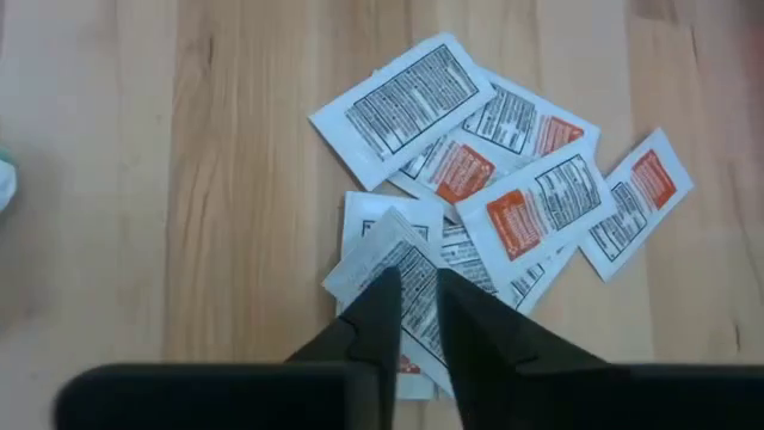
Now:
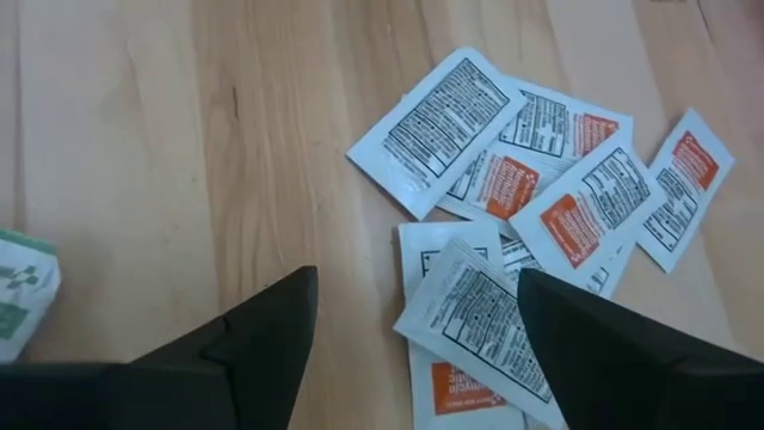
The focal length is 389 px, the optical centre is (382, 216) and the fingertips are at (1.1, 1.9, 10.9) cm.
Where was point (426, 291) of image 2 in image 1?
[358, 256]
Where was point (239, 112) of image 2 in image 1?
[213, 61]
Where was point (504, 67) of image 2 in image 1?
[480, 59]
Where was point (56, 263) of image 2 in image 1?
[14, 172]
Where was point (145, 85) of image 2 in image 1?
[127, 21]
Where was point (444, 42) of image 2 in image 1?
[426, 25]
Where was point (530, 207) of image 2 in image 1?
[479, 196]
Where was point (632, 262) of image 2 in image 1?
[570, 264]
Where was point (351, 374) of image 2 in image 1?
[278, 319]
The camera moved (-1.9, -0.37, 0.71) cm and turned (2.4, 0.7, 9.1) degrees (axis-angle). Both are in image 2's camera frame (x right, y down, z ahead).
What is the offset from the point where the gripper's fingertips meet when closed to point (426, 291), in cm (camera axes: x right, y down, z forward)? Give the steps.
In image 1: (358, 256)
Lens distortion: small
Without the rotation = (358, 256) rotated by (-2.4, -0.7, -9.1) degrees = (361, 276)
Parallax in x = 361 - 426 = -65 px
Pixels from centre = 361 - 382 = -21 px
Depth = (focal length · move right - pixels from centre · move ahead) / parallax = (389 · (-1.9) - (-21) · 0.71) / (-65) = (-739.1 - (-14.91)) / (-65) = -724.19 / (-65) = 11.1 cm
Right of the camera = (x - centre x) · depth / focal length = (426 - 382) · 11.1 / 389 = 1.3 cm
Down from the camera = (y - centre y) · depth / focal length = (291 - 216) · 11.1 / 389 = 2.1 cm
From the fingertips = (right, down, depth) - fingertips = (1.3, 2.1, 11.1) - (1.1, 1.9, 10.9) = (0.2, 0.2, 0.2) cm
Between the fingers? yes
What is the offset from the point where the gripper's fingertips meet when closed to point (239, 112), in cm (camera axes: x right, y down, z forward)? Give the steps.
In image 1: (213, 61)
Lens distortion: small
Without the rotation = (213, 61) rotated by (-2.4, -0.7, -9.1) degrees = (189, 107)
Parallax in x = 189 - 239 = -50 px
Pixels from centre = 189 - 382 = -193 px
Depth = (focal length · move right - pixels from centre · move ahead) / parallax = (389 · (-1.9) - (-193) · 0.71) / (-50) = (-739.1 - (-137.03)) / (-50) = -602.07 / (-50) = 12.0 cm
Right of the camera = (x - centre x) · depth / focal length = (239 - 382) · 12.0 / 389 = -4.4 cm
Down from the camera = (y - centre y) · depth / focal length = (112 - 216) · 12.0 / 389 = -3.2 cm
From the fingertips = (right, down, depth) - fingertips = (-4.4, -3.2, 12.0) - (1.1, 1.9, 10.9) = (-5.5, -5.1, 1.1) cm
Between the fingers? no
